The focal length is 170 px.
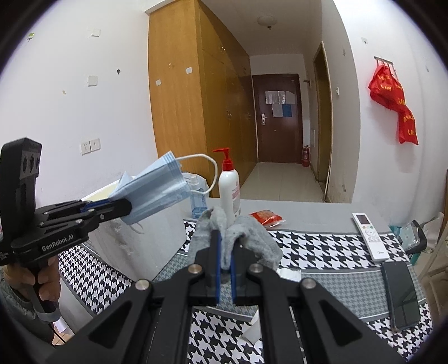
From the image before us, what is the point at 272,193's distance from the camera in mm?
2350

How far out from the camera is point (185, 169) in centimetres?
165.1

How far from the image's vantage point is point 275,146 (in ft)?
11.915

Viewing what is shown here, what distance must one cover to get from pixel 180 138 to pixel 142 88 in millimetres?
672

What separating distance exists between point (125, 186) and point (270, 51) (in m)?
4.047

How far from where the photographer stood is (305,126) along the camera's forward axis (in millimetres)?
3224

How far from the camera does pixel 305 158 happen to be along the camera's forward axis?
331.2cm

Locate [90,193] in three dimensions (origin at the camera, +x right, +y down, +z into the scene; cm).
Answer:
(-99.5, 1.7, 98.7)

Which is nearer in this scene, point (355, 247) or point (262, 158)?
point (355, 247)

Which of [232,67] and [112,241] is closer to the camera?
[112,241]

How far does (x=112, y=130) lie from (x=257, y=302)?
150.2 centimetres

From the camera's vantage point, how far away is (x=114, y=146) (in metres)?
1.170

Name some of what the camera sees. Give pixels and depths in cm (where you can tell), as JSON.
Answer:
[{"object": "grey towel", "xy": [252, 237], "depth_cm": 11.8}, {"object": "pump bottle", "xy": [230, 191], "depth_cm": 39.7}, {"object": "remote", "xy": [369, 235]}, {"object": "houndstooth cloth", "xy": [322, 246], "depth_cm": 32.2}]

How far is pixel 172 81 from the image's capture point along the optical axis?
1312 mm

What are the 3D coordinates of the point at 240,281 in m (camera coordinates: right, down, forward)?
(0.008, 0.044, 0.075)

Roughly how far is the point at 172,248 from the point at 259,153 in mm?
3726

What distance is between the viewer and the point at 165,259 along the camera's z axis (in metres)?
0.322

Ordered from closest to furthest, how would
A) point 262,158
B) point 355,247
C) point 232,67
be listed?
point 355,247 → point 232,67 → point 262,158
